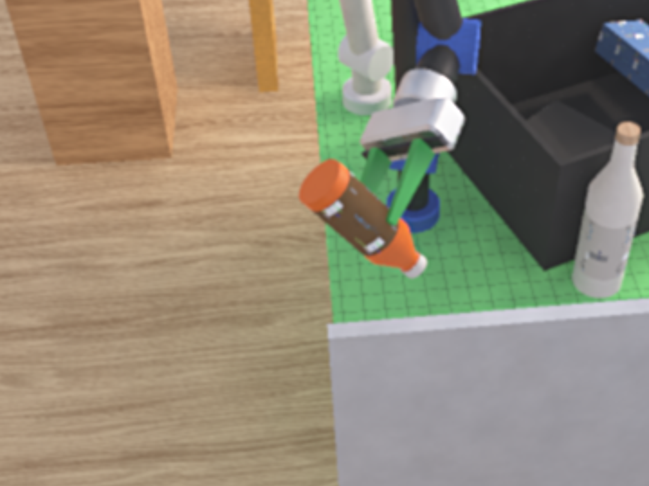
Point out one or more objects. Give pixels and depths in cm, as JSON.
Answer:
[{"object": "bottle", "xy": [359, 218], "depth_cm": 108.5}, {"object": "box", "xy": [648, 60], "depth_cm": 166.8}]

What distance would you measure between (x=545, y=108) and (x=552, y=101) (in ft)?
0.29

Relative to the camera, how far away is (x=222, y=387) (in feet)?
7.31

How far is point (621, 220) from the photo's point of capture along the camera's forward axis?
138.2 cm

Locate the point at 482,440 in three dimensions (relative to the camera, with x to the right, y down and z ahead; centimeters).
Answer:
(19.8, 24.7, 123.6)

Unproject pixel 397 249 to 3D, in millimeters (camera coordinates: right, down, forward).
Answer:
(83, 7, 1118)

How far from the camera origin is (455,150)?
172.1cm

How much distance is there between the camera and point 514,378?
1.15 metres

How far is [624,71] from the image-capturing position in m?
1.73

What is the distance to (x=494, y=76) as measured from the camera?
1775 millimetres

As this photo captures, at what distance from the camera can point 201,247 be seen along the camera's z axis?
100.03 inches

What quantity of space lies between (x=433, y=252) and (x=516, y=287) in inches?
5.77

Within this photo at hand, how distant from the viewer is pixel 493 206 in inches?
64.80

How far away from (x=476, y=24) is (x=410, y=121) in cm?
16.9
